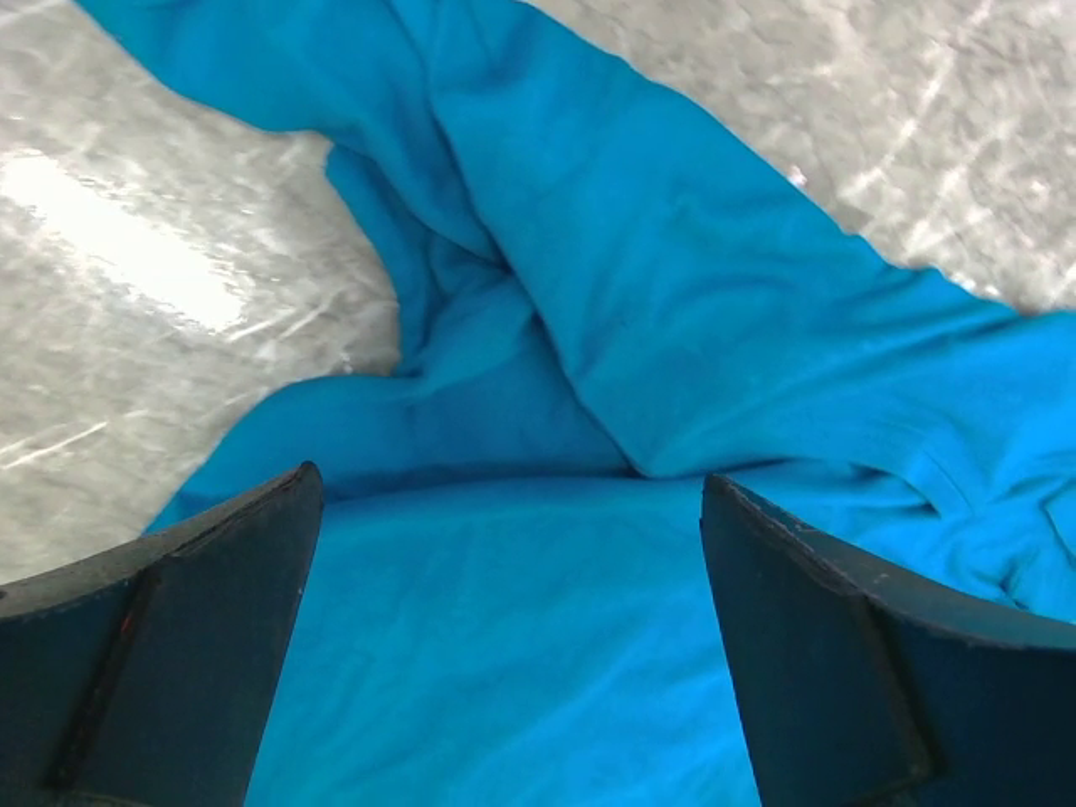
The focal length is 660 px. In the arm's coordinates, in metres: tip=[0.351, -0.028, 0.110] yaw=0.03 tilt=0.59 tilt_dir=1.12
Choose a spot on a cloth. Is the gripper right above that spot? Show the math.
Cloth: pixel (636, 318)
Going straight down, the gripper lands at: (441, 364)
Offset right in the image ~ 0.071 m
Offset up in the image ~ 0.014 m
Image right, in the arm's axes = (cos(yaw), sin(yaw)) = (cos(0.03), sin(0.03)) = (1.000, 0.030)
Image up, in the arm's axes = (-sin(yaw), cos(yaw)) = (-0.030, 1.000)
Move = offset right * image right + offset up * image up = 0.071 * (1.000, 0.030) + 0.014 * (-0.030, 1.000) = (0.071, 0.016) m
Target = tip + move = (0.351, -0.028) + (0.071, 0.016) = (0.422, -0.012) m
Length of the move = sqrt(0.071**2 + 0.016**2) = 0.073 m
Lined up (within 0.02 m)? 0.073 >= 0.02, so no
